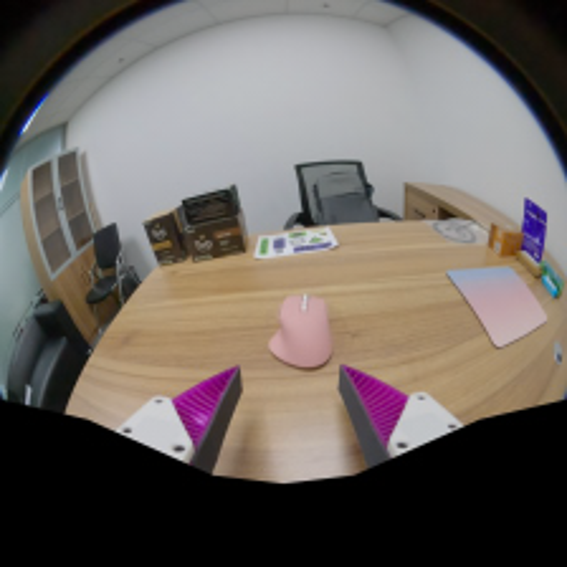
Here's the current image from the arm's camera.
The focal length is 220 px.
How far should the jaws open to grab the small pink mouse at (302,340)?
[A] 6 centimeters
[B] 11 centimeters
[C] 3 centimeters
A
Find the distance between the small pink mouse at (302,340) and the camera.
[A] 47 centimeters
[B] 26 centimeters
B
